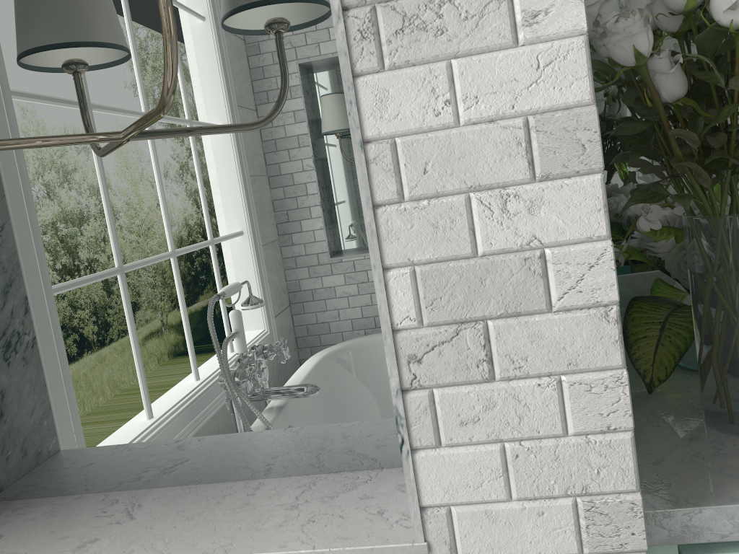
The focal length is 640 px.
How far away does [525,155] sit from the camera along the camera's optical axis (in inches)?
25.0

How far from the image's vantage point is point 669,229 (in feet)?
3.47

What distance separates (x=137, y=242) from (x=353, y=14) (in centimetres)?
46

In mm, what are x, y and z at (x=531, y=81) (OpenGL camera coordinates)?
(159, 165, -626)

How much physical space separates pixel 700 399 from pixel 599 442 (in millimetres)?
455

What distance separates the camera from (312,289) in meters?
0.87

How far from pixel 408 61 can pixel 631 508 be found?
0.51 m

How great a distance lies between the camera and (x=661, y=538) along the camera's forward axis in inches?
29.0

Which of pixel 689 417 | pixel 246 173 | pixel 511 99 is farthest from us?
pixel 689 417

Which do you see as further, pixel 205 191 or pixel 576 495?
pixel 205 191

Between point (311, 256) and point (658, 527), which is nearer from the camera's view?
point (658, 527)

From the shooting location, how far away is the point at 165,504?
2.92 ft

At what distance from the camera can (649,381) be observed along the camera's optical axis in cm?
104

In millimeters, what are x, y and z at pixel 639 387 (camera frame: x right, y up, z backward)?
(466, -237, -1105)

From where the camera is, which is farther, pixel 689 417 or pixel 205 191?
pixel 689 417

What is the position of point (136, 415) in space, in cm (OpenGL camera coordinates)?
(-34, -24, -94)

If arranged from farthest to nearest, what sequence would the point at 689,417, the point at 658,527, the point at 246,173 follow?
1. the point at 689,417
2. the point at 246,173
3. the point at 658,527

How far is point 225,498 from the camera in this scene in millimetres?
878

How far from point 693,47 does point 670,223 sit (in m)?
0.29

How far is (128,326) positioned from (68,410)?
0.55 ft

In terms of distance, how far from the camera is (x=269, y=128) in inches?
33.6

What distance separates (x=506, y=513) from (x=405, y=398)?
164 millimetres

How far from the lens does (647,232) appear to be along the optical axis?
107 cm
